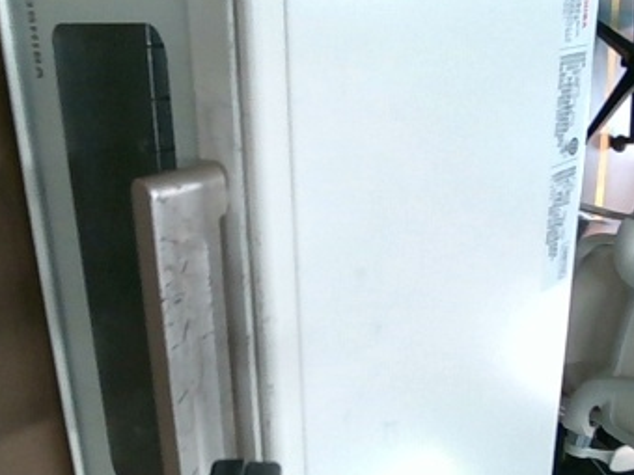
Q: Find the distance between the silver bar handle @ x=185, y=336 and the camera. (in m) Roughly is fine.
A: 0.22 metres from the camera.
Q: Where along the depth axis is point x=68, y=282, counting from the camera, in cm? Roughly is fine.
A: Roughly 35 centimetres from the viewpoint.
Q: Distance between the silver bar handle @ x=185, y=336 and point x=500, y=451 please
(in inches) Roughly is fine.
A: About 8 inches apart.
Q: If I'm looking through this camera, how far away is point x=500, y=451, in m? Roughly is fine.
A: About 0.35 metres.
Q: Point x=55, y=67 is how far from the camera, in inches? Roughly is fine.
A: The depth is 12 inches.
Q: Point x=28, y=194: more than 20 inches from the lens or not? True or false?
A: False.
